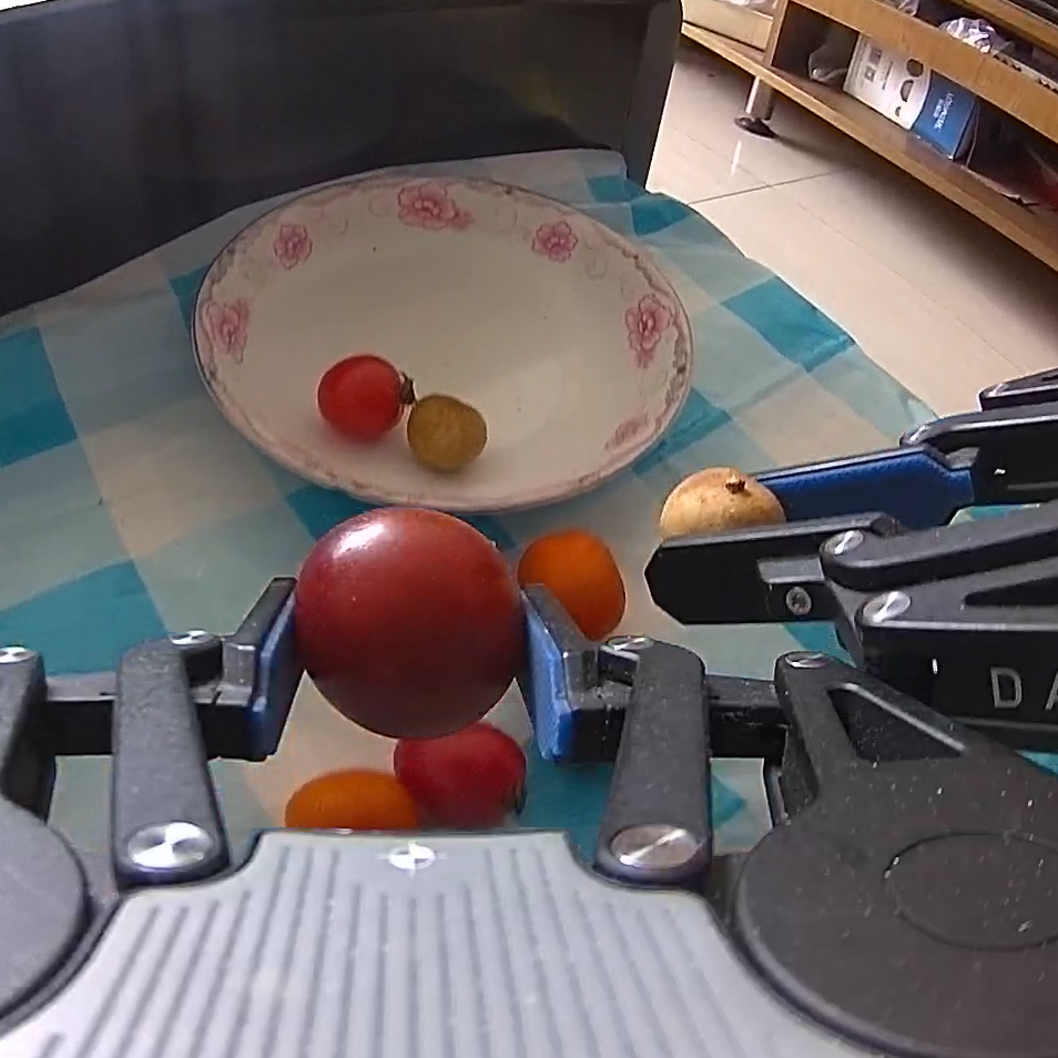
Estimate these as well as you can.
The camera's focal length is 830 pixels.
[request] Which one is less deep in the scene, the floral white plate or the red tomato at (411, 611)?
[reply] Between the floral white plate and the red tomato at (411, 611), the one more in the foreground is the red tomato.
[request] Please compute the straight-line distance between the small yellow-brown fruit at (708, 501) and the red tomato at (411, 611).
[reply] The straight-line distance between the small yellow-brown fruit at (708, 501) and the red tomato at (411, 611) is 72 millimeters.
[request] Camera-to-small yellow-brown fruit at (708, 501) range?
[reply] In this image, the depth of the small yellow-brown fruit at (708, 501) is roughly 161 millimeters.
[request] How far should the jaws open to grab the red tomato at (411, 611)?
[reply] The real width of the red tomato at (411, 611) is roughly 37 millimeters.
